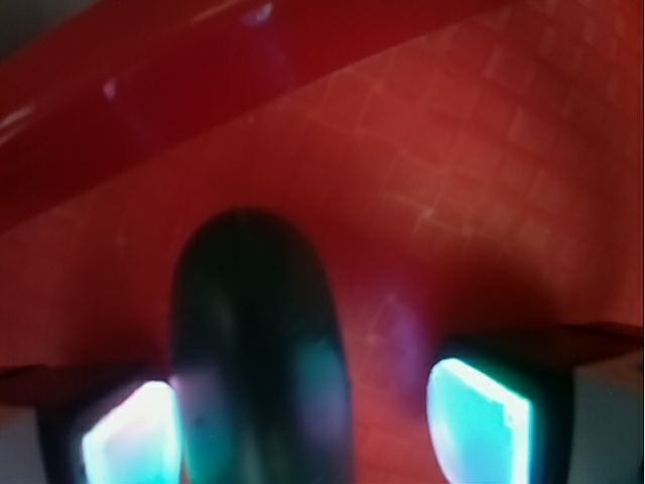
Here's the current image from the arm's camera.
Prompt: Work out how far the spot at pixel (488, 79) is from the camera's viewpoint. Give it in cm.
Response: 7.3

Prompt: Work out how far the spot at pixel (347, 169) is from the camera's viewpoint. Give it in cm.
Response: 7.3

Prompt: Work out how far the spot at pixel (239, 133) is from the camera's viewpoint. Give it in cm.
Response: 7.1

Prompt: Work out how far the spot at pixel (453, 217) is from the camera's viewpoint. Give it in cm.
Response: 7.6

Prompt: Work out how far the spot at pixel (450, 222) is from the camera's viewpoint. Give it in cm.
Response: 7.6

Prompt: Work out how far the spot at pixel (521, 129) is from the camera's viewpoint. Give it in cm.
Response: 7.4

